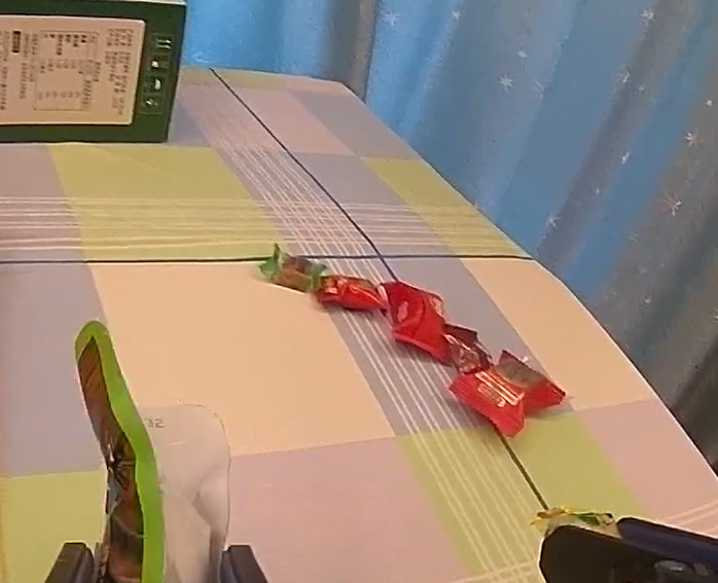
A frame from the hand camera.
What's farther from the viewpoint: the green box @ (58, 68) or the surface at (616, 72)? Answer: the surface at (616, 72)
am i right that the surface at (1, 416) is further from camera than the surface at (459, 195)
Yes or no? Answer: no
Range to the surface at (557, 150)? A rough figure will do. Spell it out. Answer: one thousand one hundred twenty-eight millimetres
How far off is the surface at (147, 290) from whoever took this picture? A rough figure will do. Spell it out. Answer: four hundred seventy-four millimetres
Is it the case that the surface at (537, 458) is closer to the camera than the surface at (635, 293)? Yes or no? Answer: yes
